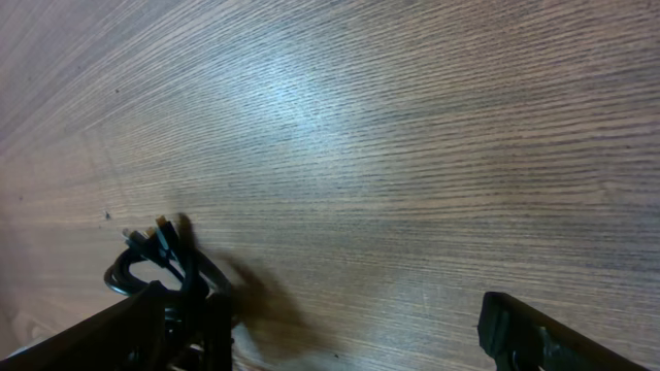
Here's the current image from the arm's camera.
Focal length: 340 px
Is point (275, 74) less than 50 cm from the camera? Yep
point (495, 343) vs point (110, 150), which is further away point (110, 150)
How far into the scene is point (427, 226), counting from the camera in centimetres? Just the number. 17.1
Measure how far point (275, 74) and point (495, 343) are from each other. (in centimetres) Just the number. 16.8
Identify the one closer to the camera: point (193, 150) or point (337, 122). point (337, 122)
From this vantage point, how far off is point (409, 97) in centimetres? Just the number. 15.9
